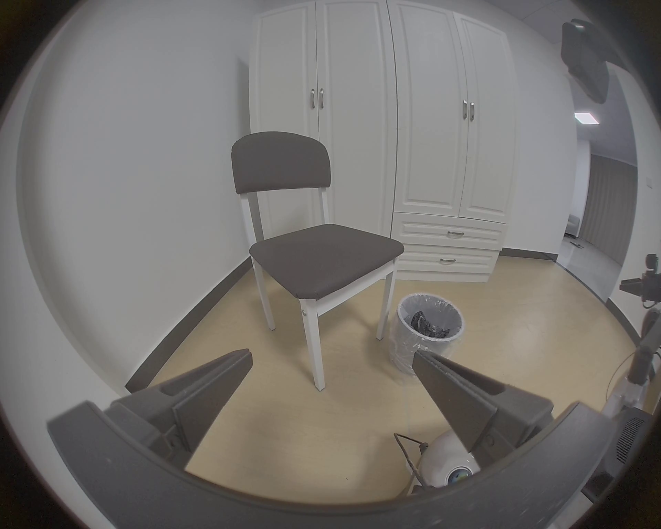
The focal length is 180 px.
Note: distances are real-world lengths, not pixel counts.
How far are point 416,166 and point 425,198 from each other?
18.3cm

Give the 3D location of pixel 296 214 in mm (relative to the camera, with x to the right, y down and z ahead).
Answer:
(-189, -298, 1018)

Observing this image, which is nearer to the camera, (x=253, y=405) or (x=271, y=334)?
(x=253, y=405)

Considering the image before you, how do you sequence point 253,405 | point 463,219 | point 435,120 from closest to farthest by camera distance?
point 253,405
point 435,120
point 463,219

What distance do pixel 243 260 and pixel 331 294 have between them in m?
1.066

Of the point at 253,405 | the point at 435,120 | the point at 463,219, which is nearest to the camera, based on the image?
the point at 253,405

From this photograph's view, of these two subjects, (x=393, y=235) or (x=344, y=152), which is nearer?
(x=344, y=152)

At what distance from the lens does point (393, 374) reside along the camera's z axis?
1.888 ft

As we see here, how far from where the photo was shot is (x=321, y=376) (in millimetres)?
501

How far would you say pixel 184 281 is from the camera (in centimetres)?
73.0

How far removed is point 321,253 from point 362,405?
503 millimetres

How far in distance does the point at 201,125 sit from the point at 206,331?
1096 millimetres

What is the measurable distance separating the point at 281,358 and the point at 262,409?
0.709 feet

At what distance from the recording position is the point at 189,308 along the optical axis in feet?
2.501

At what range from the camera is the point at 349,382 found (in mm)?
560

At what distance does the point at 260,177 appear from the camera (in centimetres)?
51.6

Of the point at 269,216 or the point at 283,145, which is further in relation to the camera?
the point at 269,216

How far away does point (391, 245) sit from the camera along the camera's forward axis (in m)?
0.524

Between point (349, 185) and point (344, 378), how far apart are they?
0.897 m

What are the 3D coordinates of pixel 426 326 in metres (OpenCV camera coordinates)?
(0.296, 0.187, 0.489)

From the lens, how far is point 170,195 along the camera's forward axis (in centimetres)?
61.0

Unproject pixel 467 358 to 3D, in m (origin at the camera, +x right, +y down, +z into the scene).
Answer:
(0.577, 0.389, 0.579)

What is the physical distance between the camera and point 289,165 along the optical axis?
1.861ft
